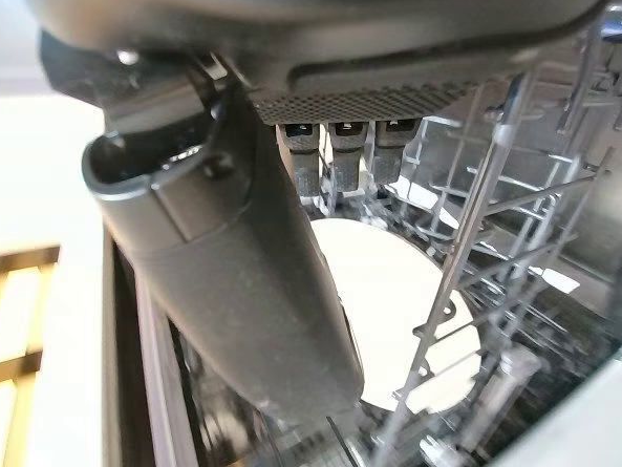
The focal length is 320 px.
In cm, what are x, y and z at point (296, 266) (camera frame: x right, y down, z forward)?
(-0.3, 0.7, 6.8)

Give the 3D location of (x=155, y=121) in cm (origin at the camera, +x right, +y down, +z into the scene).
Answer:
(-2.4, -1.8, 5.1)

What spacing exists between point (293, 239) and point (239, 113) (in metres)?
0.026

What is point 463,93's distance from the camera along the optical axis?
6.5cm

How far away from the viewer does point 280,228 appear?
6.3cm

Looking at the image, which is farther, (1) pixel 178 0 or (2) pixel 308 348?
(2) pixel 308 348

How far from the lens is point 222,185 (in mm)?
52

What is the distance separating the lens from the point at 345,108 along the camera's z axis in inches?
3.18

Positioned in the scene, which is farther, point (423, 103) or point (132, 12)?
point (423, 103)

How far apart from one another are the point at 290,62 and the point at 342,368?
78 mm

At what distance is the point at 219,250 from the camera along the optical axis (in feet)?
0.186

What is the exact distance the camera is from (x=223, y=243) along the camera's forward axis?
0.056 m

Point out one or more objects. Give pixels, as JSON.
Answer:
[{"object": "round plate", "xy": [394, 294]}]

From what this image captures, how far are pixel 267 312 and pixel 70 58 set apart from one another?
2.10 inches

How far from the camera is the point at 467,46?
0.048m

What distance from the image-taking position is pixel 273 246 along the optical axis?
0.204ft

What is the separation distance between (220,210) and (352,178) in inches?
4.72
